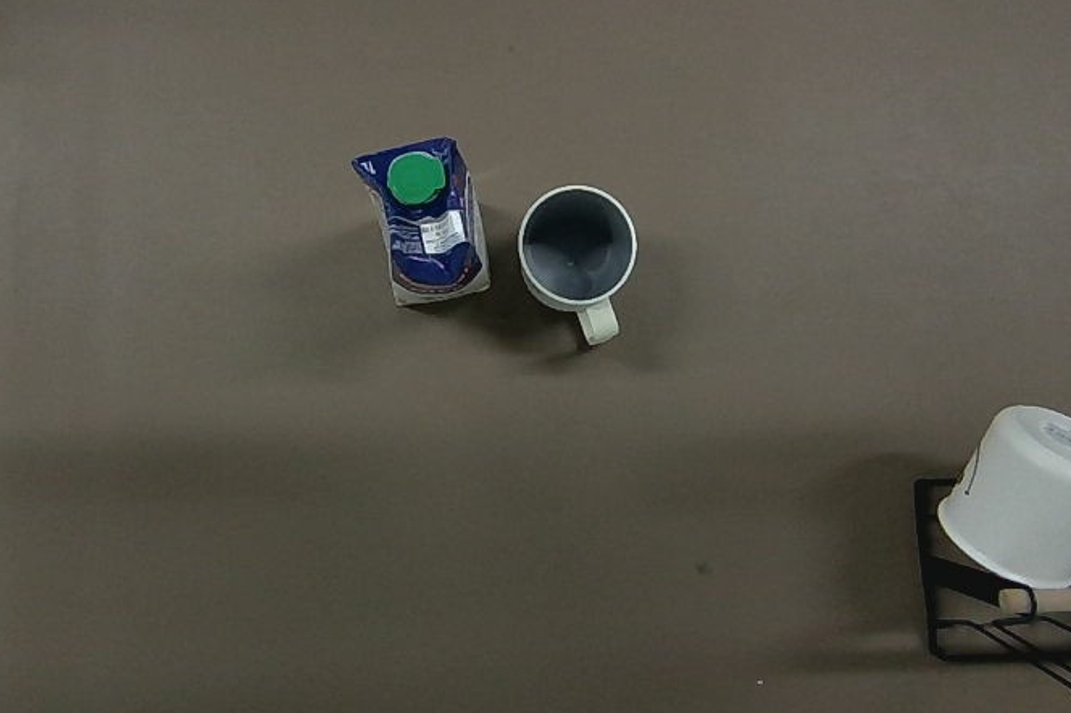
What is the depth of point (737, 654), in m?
0.828
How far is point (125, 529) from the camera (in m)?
0.841
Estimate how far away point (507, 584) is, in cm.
83.8
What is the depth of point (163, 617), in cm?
83.3
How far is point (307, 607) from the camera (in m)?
0.834
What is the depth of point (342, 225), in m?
0.863
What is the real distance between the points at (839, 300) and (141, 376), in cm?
54.1
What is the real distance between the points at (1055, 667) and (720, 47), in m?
0.526
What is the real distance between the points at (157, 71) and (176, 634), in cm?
43.7
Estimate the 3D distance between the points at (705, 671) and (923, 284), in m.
0.338
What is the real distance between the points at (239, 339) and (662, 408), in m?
0.329
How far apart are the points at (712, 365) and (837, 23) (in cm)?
29.2
